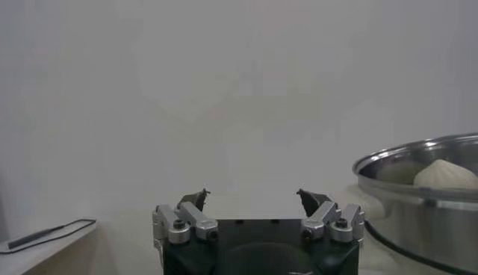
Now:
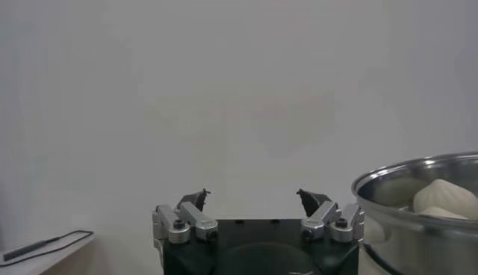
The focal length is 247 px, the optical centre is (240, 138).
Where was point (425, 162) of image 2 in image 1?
[426, 144]
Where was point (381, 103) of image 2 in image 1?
[382, 88]
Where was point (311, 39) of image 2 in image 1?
[312, 25]
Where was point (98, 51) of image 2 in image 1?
[97, 40]
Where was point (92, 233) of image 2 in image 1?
[95, 221]
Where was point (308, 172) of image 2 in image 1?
[309, 158]
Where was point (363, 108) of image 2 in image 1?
[364, 94]
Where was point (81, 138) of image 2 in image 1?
[82, 127]
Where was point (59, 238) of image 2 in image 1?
[63, 227]
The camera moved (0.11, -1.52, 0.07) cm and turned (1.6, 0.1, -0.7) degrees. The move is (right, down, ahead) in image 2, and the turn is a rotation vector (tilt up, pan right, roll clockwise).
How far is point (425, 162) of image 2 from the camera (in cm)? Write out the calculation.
Same point in image 1: (426, 144)
Lens distortion: small
Without the rotation = (426, 144) rotated by (-1.6, -0.1, 0.7) degrees = (425, 153)
Parallax in y = 153 − 162 = -9 px, too small to triangulate
Depth by eye ≈ 41.2 cm
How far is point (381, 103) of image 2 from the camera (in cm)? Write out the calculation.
Same point in image 1: (382, 88)
Lens distortion: small
Without the rotation = (382, 88) rotated by (-1.6, -0.1, 0.7) degrees = (381, 97)
Parallax in y = 97 − 103 = -6 px, too small to triangulate
Depth by eye ≈ 61.1 cm
